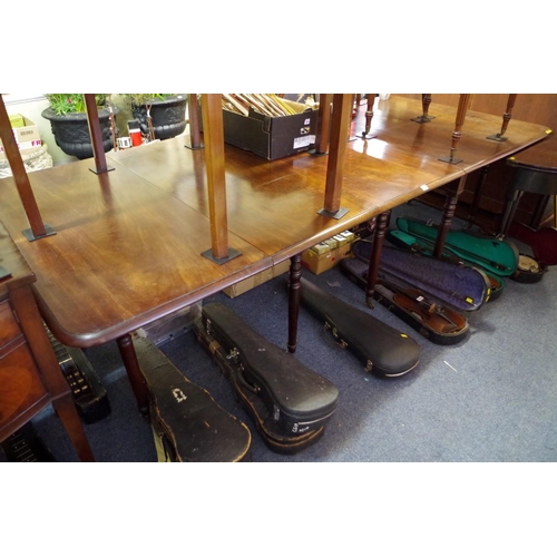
0.03 meters wide hole, the wooden table support @ (215, 181) pass or not
(yes/no) Answer: No
Longest side of the cardboard box @ (271, 132) — how long? Answer in metres. Answer: 0.53 meters
Would you mind estimating how wide the black violin case @ (267, 381) is? Answer in metres. Answer: 0.28 meters
Length of the black planter @ (78, 132)? Answer in metres. Answer: 0.50 meters
In this picture, how far from the camera is the cardboard box @ (271, 132)? Answer in metres. Answer: 2.53 meters
Is it the black violin case @ (267, 381) or the black planter @ (78, 132) that's farther from the camera? Answer: The black planter
